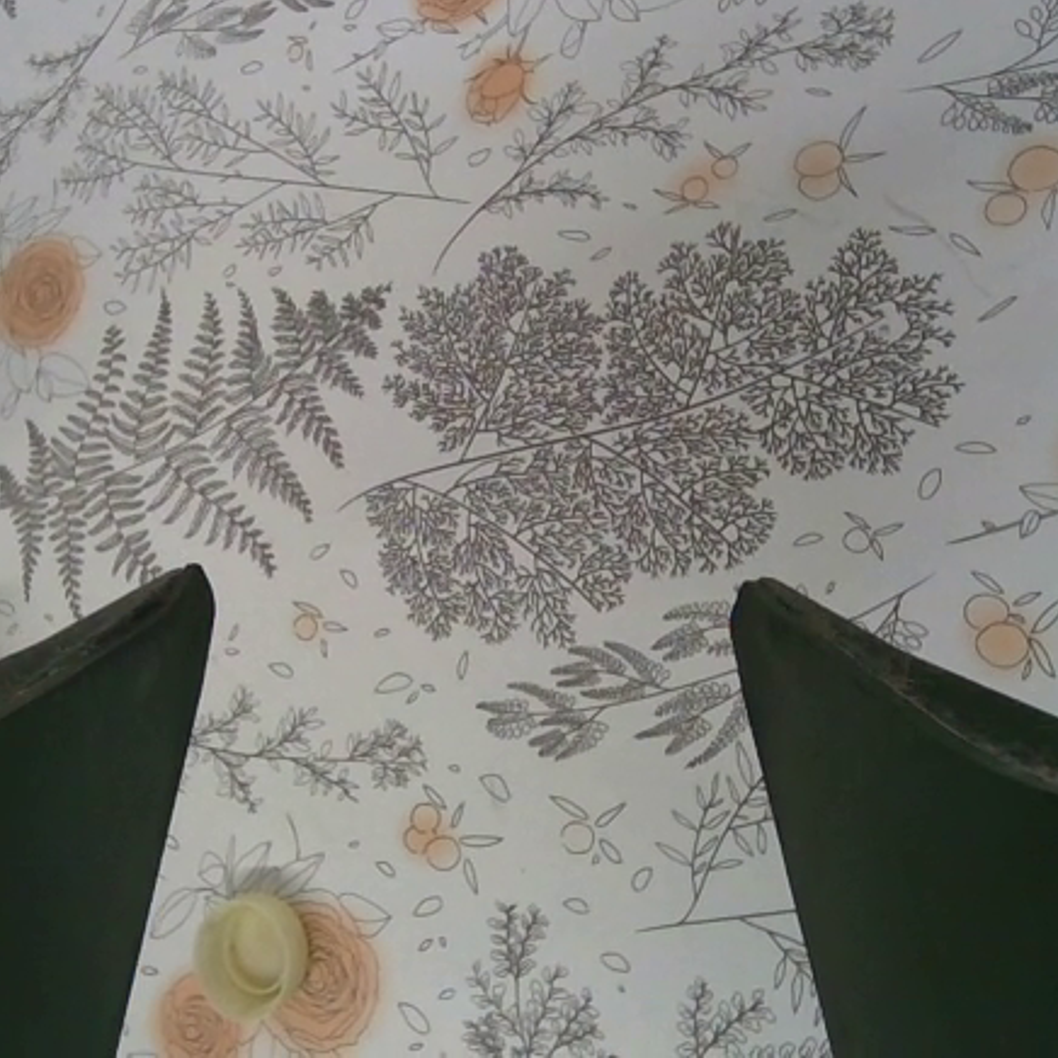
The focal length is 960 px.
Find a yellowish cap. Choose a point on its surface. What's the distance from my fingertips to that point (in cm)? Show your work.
Where the fingertips would meet: pixel (469, 594), depth ≈ 14.9 cm
Yellowish cap: pixel (251, 942), depth ≈ 26.1 cm
Forward = object depth − fingertip depth = 26.1 − 14.9 = 11.2 cm
Right of the fingertips ≈ -6.1 cm
Down from the fingertips ≈ 11.0 cm
Straight-line distance = √(forward² + right² + down²) = √(11.2² + (-6.1)² + 11.0²) = 16.8 cm
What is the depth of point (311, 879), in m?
0.26
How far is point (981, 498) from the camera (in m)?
0.21
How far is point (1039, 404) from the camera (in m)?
0.21
